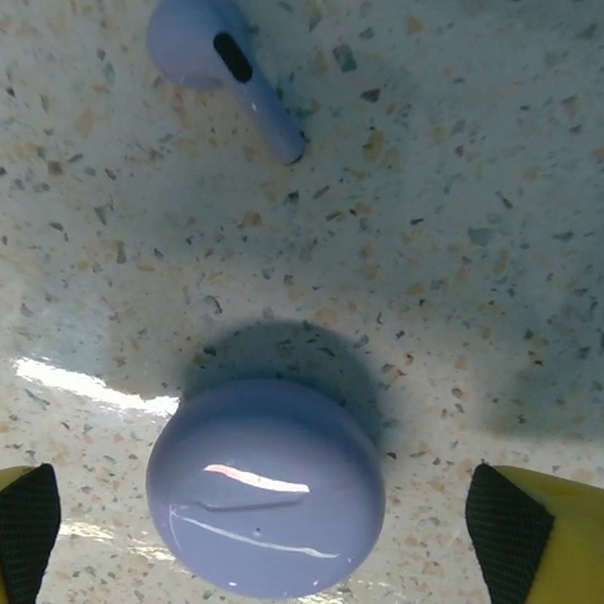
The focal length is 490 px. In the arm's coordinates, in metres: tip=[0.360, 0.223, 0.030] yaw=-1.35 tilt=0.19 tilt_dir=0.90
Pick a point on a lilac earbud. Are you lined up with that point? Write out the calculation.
Lilac earbud: pixel (199, 47)
Where the gripper would land: (260, 489)
Offset right in the image ≈ -0.009 m
Offset up in the image ≈ 0.076 m
Image right, in the arm's axes = (cos(yaw), sin(yaw)) = (cos(-1.35), sin(-1.35)) = (0.219, -0.976)
Image up, in the arm's axes = (-sin(yaw), cos(yaw)) = (0.976, 0.219)
Move = offset right · image right + offset up · image up = -0.009 · (0.219, -0.976) + 0.076 · (0.976, 0.219) = (0.072, 0.025) m
Target = tip + move = (0.360, 0.223) + (0.072, 0.025) = (0.432, 0.248) m
Distance to move = √(0.072² + 0.025²) = 0.076 m
Lined up (within 0.02 m)? 0.076 ≥ 0.02, so no
